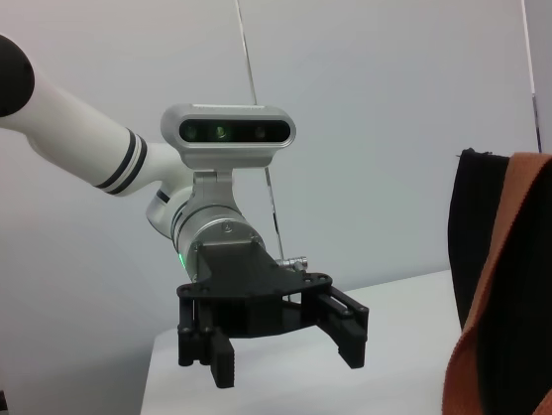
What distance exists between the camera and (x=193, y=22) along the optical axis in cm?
81.1

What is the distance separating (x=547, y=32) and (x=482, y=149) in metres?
0.184

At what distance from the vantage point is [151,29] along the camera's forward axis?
0.805 m

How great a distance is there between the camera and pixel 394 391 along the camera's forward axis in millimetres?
523

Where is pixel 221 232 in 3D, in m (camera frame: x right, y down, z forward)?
(-0.040, 0.019, 0.442)

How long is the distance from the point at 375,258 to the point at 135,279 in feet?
1.118

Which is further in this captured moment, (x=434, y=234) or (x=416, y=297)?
(x=434, y=234)

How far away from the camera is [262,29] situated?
0.824 m

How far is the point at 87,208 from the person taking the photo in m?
0.817

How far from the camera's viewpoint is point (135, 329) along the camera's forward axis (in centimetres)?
83.8

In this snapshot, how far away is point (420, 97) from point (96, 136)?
0.519 m

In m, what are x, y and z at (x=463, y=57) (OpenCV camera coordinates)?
(0.269, -0.216, 0.861)

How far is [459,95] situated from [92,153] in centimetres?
56.9

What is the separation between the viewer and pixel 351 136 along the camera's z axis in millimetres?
853

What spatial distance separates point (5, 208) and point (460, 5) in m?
0.679

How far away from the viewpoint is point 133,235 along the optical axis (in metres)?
0.827

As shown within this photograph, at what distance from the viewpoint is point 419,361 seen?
574 mm

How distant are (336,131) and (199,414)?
449mm

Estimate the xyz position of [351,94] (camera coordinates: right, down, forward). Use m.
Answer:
(0.106, -0.159, 0.847)
